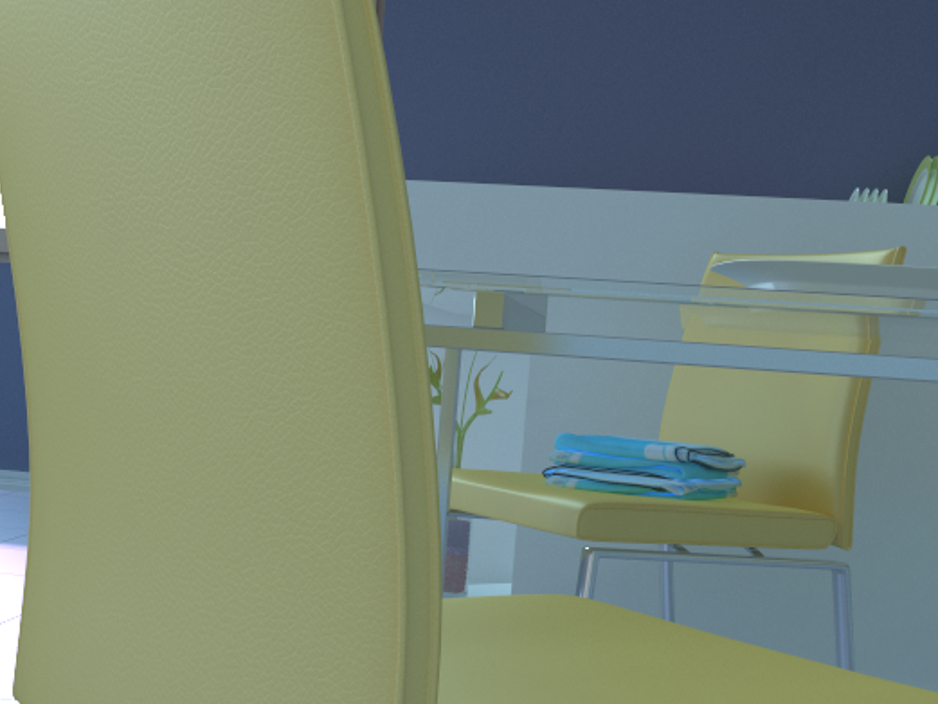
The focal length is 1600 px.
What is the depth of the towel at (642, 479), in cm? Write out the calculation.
Edges: (544, 477), (737, 488)
Actual size ≈ 24.3 cm
Size in pixels = √((737 - 544)² + (488 - 477)²) = 193 px
Distance from the camera = focal length · actual size / size in pixels = 1600 · 24.3 / 193 = 201.5 cm
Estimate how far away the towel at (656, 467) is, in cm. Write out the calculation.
Edges: (552, 460), (744, 465)
Actual size ≈ 24.1 cm
Size in pixels = √((744 - 552)² + (465 - 460)²) = 192 px
Distance from the camera = focal length · actual size / size in pixels = 1600 · 24.1 / 192 = 200.8 cm
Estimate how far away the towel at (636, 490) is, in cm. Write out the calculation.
Edges: (551, 485), (737, 489)
Actual size ≈ 23.5 cm
Size in pixels = √((737 - 551)² + (489 - 485)²) = 186 px
Distance from the camera = focal length · actual size / size in pixels = 1600 · 23.5 / 186 = 202.2 cm
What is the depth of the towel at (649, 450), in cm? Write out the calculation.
Edges: (555, 449), (743, 460)
Actual size ≈ 23.7 cm
Size in pixels = √((743 - 555)² + (460 - 449)²) = 188 px
Distance from the camera = focal length · actual size / size in pixels = 1600 · 23.7 / 188 = 201.7 cm
